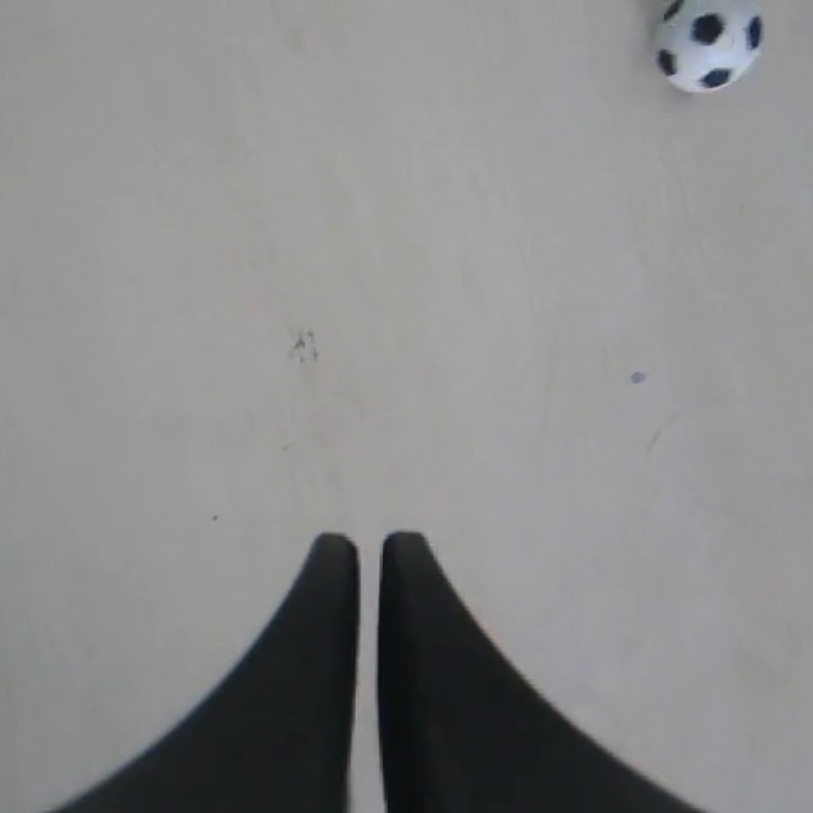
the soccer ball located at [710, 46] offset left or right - Right by 12.7 cm.
